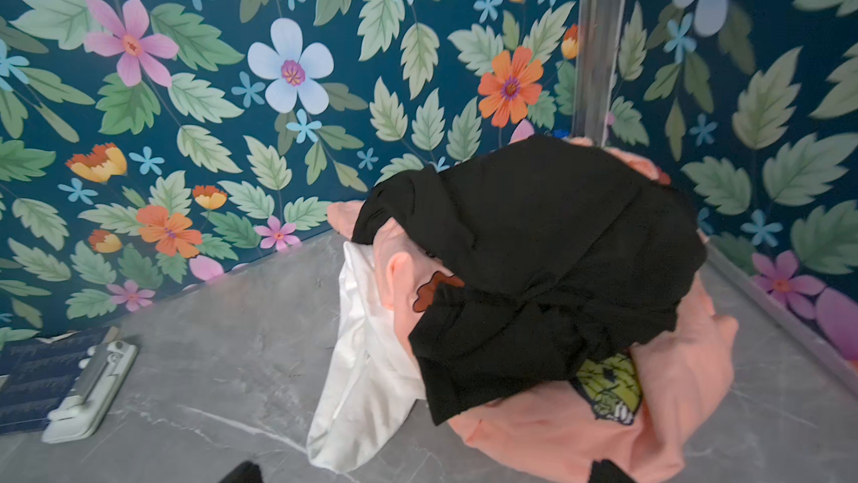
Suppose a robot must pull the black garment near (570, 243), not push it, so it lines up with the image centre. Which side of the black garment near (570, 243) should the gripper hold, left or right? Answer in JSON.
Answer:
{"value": "left"}
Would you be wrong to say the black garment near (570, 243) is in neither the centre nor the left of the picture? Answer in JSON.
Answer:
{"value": "no"}
